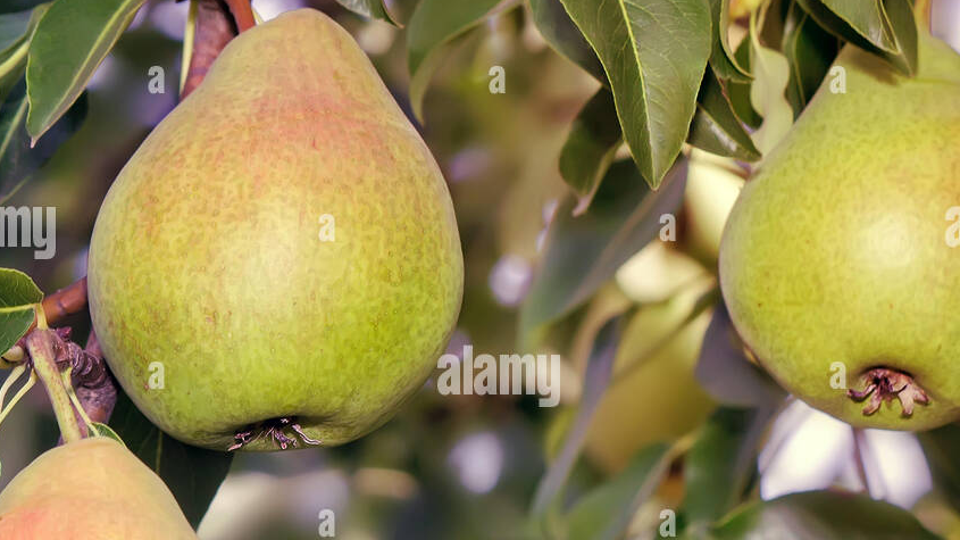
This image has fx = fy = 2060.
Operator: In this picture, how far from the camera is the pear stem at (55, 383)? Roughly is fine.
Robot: 44 centimeters.
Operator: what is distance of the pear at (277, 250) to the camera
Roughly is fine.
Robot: 43 centimeters.
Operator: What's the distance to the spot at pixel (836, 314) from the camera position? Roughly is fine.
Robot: 48 centimeters.
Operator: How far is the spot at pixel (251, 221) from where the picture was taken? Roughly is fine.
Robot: 43 centimeters.
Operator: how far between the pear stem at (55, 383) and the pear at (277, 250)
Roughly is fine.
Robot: 6 centimeters.
